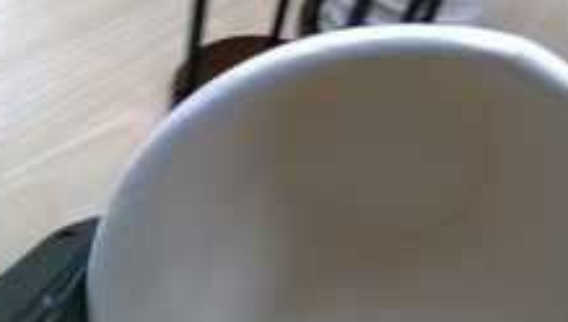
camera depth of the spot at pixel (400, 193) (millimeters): 133
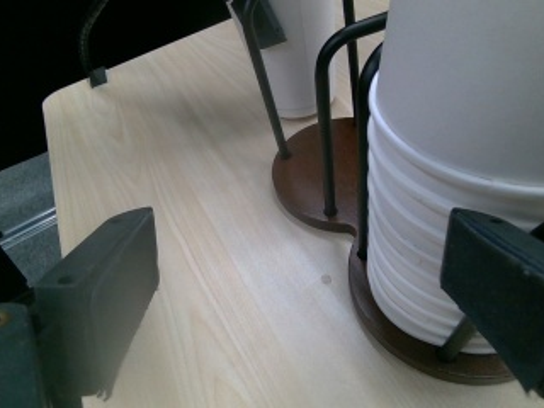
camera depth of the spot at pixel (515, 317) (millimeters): 71
